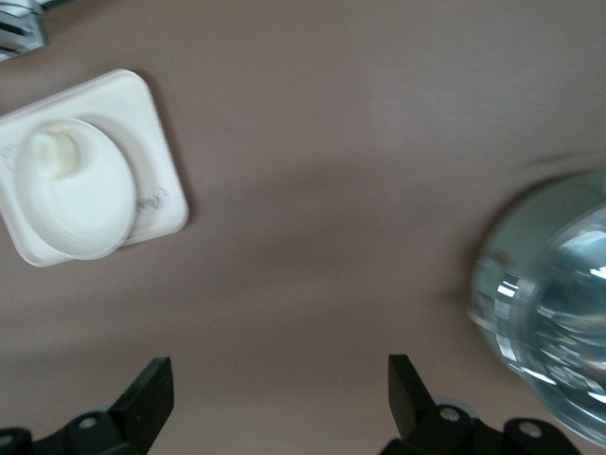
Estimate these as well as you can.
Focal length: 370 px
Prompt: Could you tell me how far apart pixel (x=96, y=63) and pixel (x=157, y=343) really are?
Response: It's about 41.0 cm.

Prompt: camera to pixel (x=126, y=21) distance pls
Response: I'd estimate 46.0 cm.

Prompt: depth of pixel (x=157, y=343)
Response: Somewhere near 56.9 cm.

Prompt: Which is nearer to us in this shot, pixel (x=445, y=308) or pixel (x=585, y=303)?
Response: Pixel (x=585, y=303), it seems.

